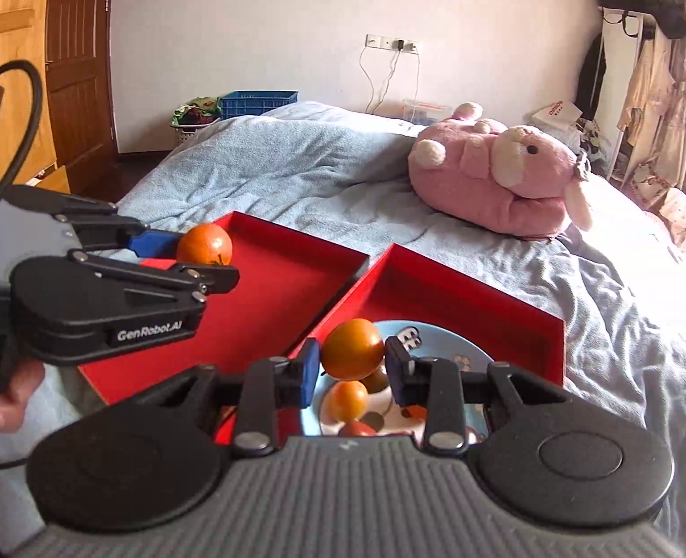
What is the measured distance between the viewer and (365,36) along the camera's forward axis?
1675 mm

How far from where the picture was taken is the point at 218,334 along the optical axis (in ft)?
1.110

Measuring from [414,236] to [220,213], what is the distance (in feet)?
1.112

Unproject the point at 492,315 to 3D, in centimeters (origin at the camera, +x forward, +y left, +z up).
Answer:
(36.6, -17.7, -4.5)

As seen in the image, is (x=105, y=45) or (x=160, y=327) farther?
(x=105, y=45)

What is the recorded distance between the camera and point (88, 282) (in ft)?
0.317

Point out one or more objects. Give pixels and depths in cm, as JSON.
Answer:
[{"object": "pink plush toy", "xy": [491, 181], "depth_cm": 56.2}, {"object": "blue crate", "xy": [258, 101], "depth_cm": 172.0}, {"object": "blue plate", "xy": [452, 347], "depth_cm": 33.1}]

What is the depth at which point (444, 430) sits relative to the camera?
61mm

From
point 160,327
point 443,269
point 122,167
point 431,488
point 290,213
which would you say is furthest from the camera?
point 122,167

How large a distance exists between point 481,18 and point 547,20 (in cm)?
55.7

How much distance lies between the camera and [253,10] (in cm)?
154.3

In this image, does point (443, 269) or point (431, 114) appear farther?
point (431, 114)

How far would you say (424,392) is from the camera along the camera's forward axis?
0.100m

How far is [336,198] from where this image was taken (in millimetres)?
621

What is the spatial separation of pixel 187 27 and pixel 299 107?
4.752 ft

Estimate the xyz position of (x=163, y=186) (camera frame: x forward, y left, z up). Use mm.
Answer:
(578, 362, 180)

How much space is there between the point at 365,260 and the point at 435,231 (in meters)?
0.224

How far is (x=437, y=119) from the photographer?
1832 mm
